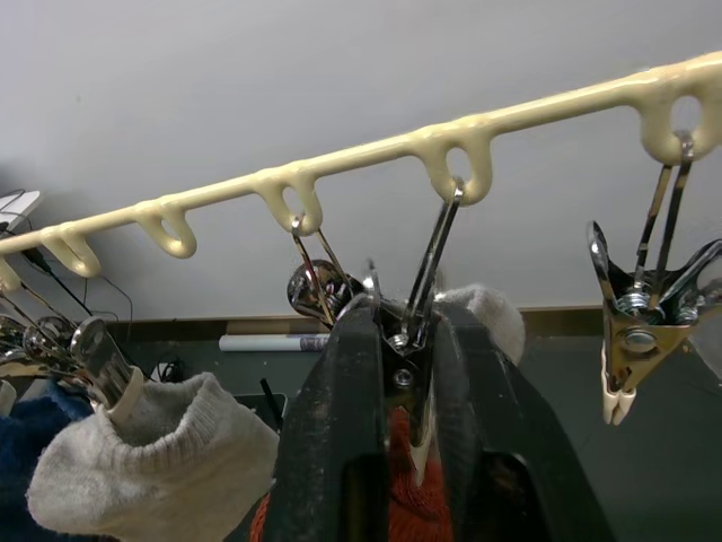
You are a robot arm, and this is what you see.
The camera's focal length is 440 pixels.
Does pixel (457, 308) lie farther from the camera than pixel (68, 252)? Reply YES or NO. NO
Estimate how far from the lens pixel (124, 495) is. 165 millimeters
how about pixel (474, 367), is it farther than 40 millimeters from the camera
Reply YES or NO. YES
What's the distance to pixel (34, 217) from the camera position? 1084 millimeters
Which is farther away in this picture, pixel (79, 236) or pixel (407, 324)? pixel (79, 236)
